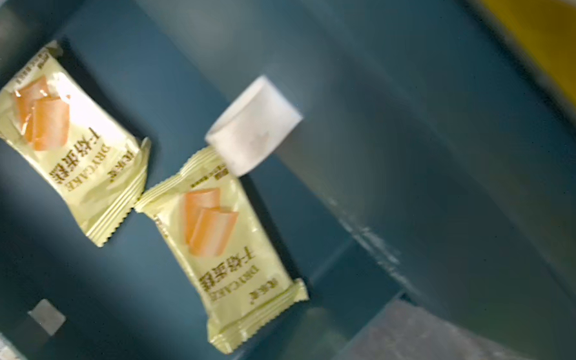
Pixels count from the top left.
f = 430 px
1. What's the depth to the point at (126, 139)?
19.8 cm.
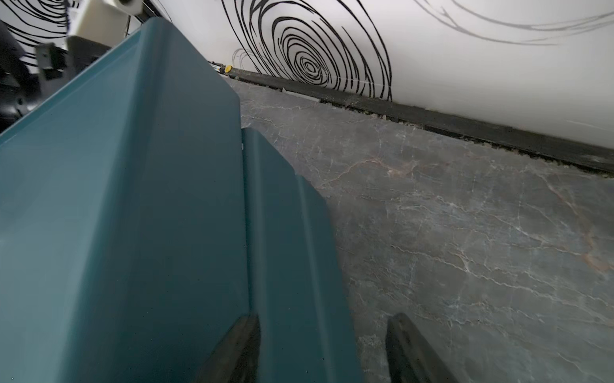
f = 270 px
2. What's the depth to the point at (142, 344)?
8.7 cm.
